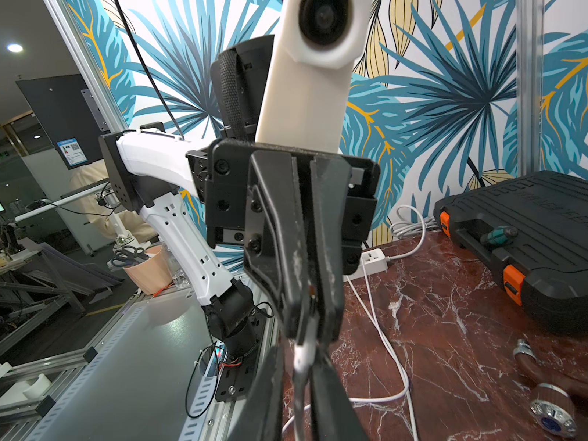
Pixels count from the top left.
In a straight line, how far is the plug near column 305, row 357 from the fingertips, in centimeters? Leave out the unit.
2.4
